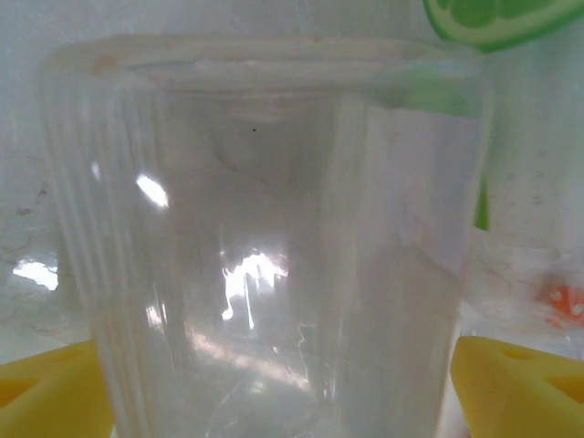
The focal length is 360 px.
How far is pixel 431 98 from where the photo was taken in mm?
112

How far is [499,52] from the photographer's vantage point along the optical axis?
0.378ft

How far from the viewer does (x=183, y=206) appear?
0.10 m

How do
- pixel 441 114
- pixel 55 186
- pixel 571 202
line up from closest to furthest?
pixel 55 186
pixel 441 114
pixel 571 202

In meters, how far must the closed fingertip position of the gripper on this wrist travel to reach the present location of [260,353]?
0.03

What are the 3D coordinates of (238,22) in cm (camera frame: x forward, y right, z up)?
(9.6, -1.3, 5.3)

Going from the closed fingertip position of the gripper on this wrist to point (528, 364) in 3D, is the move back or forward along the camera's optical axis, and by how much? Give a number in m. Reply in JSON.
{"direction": "back", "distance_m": 0.020}

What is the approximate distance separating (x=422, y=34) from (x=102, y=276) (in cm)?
11.9

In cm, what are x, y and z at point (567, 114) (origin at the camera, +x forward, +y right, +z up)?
(13.0, 10.3, 3.9)

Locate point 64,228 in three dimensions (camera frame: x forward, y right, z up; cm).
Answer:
(9.7, -6.1, -0.2)

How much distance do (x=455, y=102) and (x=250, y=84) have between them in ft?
0.22

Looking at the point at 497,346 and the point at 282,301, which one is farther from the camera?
the point at 282,301

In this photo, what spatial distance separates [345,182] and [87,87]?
0.07 m

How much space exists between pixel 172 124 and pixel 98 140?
0.02 metres

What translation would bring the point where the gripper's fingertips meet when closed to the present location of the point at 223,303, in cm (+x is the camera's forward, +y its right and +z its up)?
(1.8, -2.1, 0.9)

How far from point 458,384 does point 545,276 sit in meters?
0.09

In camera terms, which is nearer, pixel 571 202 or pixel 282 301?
pixel 282 301

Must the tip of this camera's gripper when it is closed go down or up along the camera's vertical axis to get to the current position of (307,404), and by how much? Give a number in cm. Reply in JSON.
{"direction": "down", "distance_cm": 3.3}

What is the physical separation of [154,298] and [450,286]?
104 millimetres

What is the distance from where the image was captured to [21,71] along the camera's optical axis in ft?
0.28

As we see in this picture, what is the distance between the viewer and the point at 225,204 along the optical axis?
104mm

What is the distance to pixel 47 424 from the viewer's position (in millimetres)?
63

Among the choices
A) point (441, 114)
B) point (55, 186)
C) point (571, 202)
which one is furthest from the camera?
point (571, 202)

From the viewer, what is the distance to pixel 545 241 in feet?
0.47

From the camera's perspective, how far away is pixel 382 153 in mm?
113

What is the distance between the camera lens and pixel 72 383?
0.07m
